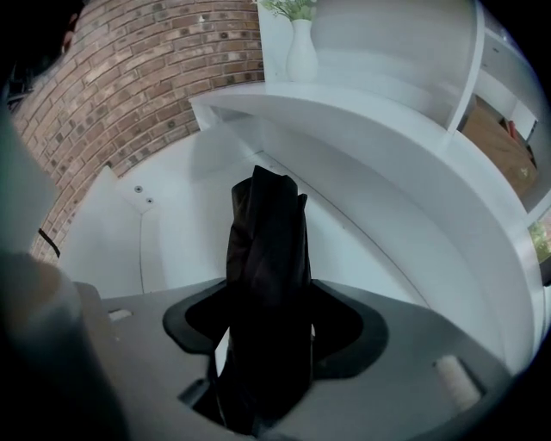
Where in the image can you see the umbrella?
[267,249]

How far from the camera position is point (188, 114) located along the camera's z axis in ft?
1.487
